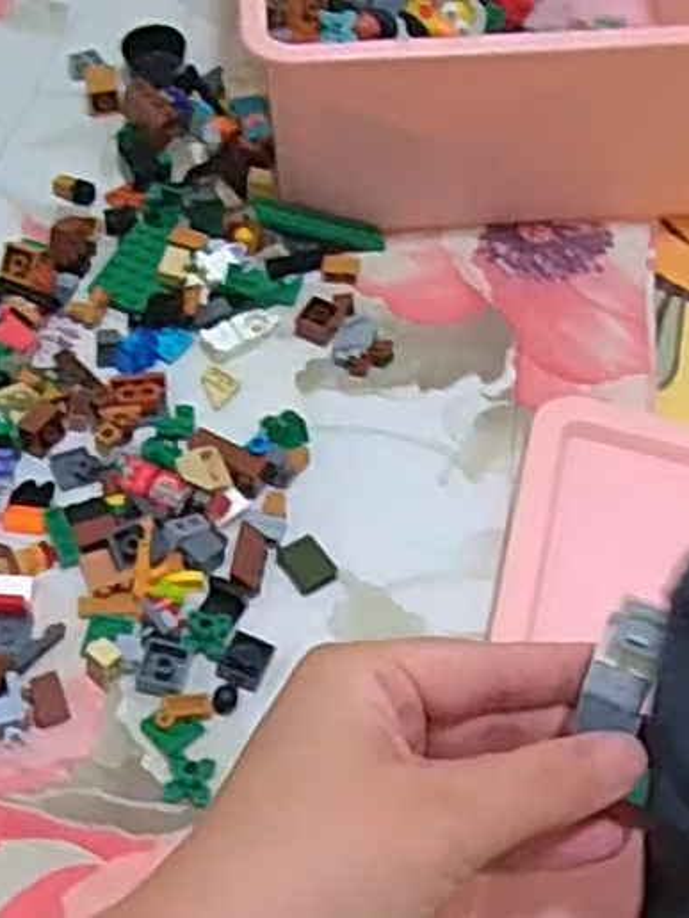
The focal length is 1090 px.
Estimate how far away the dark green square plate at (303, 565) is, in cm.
40.4
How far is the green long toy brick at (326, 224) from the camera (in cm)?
50.1
